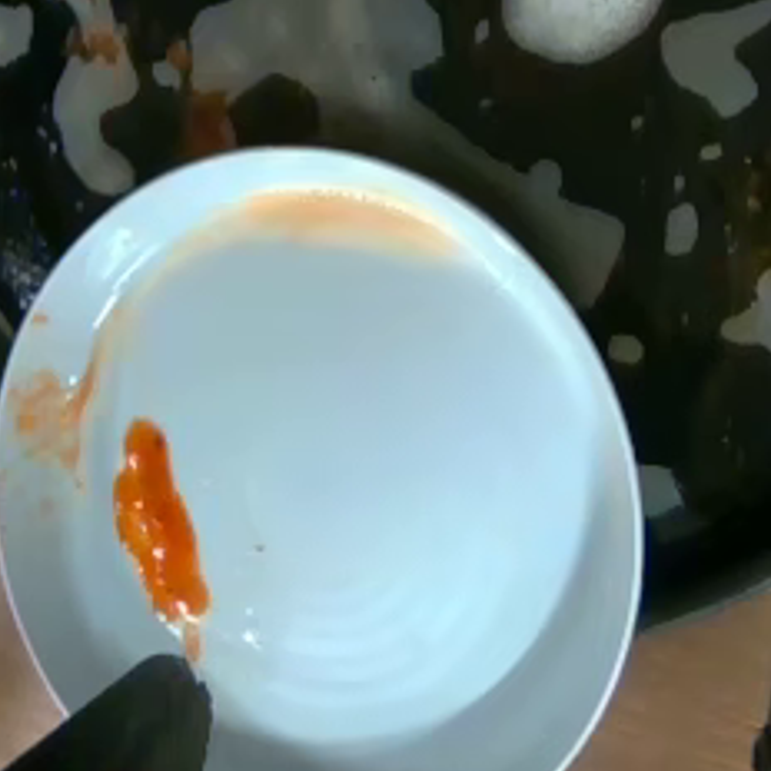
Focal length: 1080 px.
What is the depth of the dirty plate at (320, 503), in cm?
28.5
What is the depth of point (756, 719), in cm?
28.6
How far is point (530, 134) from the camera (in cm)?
26.4
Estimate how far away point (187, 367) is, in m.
0.303
